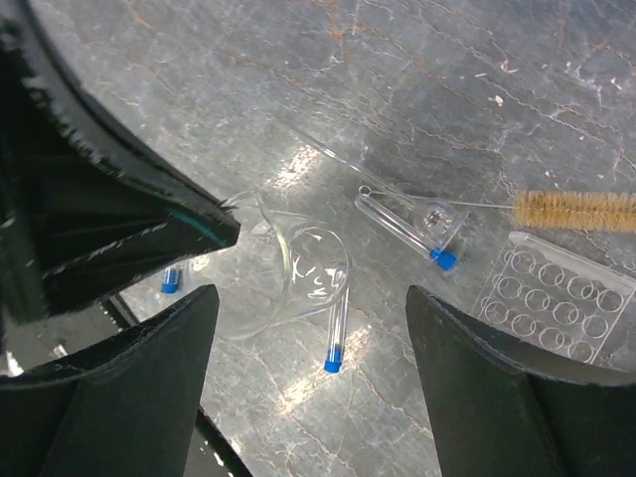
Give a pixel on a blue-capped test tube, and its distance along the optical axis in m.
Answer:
(334, 338), 0.318 m

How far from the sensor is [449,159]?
0.294 m

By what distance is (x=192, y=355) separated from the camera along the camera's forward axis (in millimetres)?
116

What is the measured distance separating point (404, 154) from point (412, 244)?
0.230ft

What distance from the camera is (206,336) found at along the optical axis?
0.132m

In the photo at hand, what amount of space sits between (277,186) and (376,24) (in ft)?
0.486

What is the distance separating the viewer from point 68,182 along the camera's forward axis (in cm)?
11.3

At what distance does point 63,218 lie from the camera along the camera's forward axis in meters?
0.121

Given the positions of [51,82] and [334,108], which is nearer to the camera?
[51,82]

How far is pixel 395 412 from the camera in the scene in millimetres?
311

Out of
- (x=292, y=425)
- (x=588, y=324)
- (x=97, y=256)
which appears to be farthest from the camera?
(x=292, y=425)

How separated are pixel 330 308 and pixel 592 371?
25.3cm

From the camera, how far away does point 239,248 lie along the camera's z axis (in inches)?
13.11

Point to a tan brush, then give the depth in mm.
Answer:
[576,211], 260 mm

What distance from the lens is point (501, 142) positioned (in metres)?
0.285

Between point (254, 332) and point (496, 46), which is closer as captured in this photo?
point (496, 46)

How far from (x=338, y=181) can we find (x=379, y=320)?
116 mm

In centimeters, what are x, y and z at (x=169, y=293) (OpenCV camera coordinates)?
(-13.2, 4.9, 34.8)

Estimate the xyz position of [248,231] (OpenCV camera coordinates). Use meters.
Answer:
(-0.057, -0.007, 0.331)
